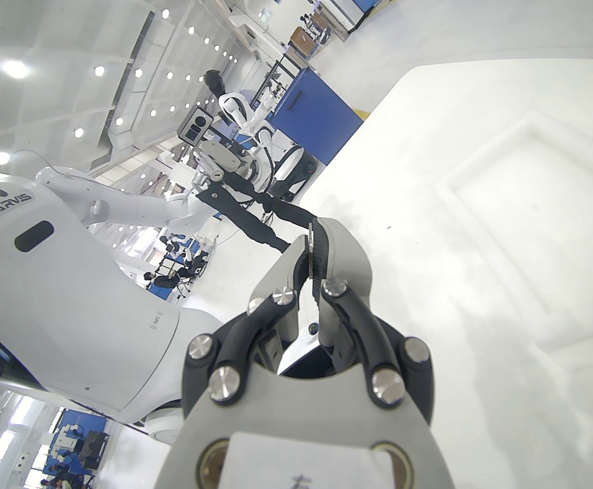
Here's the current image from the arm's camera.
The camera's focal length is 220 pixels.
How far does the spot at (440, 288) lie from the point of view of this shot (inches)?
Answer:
11.5 inches
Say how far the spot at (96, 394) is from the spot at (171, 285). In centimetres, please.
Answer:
543.1 centimetres
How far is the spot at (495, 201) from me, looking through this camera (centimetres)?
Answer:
28.0 centimetres
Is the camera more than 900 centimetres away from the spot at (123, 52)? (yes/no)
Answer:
No
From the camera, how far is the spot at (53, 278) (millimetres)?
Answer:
316 millimetres
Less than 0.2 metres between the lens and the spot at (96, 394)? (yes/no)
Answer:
No
